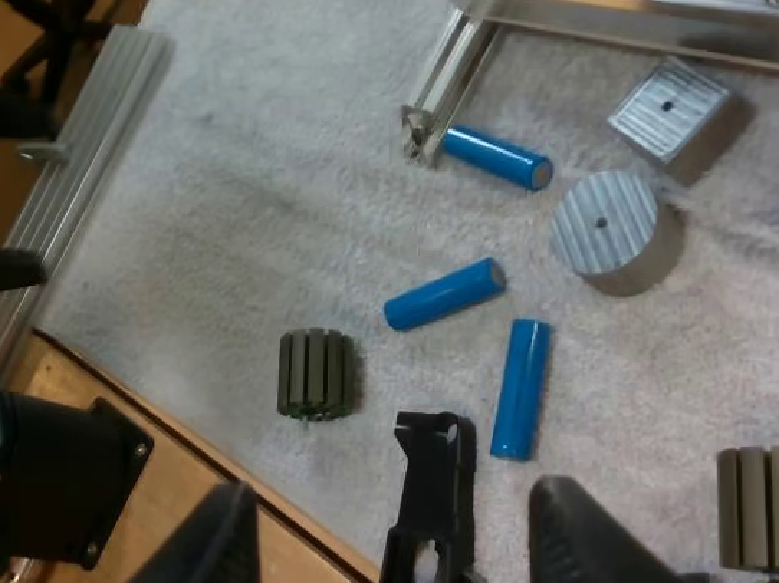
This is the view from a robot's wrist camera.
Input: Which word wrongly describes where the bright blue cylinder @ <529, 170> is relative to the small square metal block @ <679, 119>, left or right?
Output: right
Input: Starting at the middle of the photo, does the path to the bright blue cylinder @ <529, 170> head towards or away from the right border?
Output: towards
